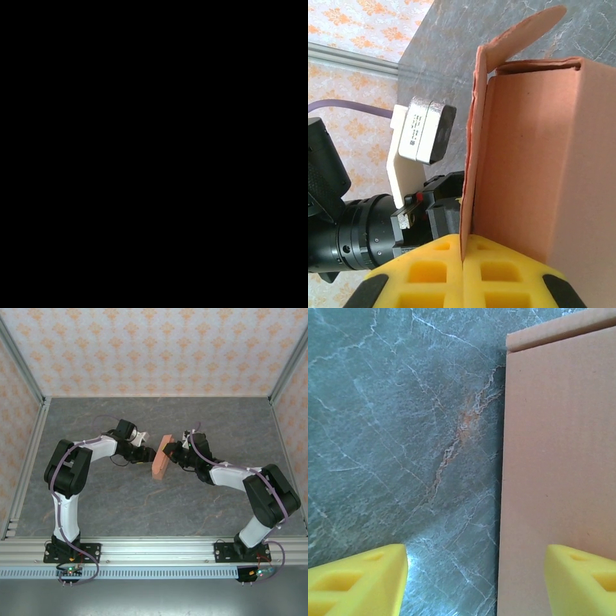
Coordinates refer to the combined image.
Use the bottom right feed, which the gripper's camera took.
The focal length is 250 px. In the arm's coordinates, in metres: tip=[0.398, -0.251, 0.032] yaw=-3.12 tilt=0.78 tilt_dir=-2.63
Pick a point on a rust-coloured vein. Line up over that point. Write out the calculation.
Rust-coloured vein: at (465, 423)
Going straight down, the gripper lands at: (446, 540)
Error right in the image ≈ 0.010 m
Error up in the image ≈ 0.049 m
Image right, in the arm's axes = (cos(yaw), sin(yaw)) = (cos(-3.12), sin(-3.12)) = (-1.000, -0.022)
Image up, in the arm's axes = (-sin(yaw), cos(yaw)) = (0.022, -1.000)
Move = error right × image right + error up × image up = 0.010 × (-1.000, -0.022) + 0.049 × (0.022, -1.000) = (-0.009, -0.049) m
Target = tip + move = (0.398, -0.251) + (-0.009, -0.049) = (0.389, -0.300) m
Distance to move = √((-0.009)² + (-0.049)²) = 0.050 m
Lined up before the move (within 0.02 m)? 0.050 ≥ 0.02, so no
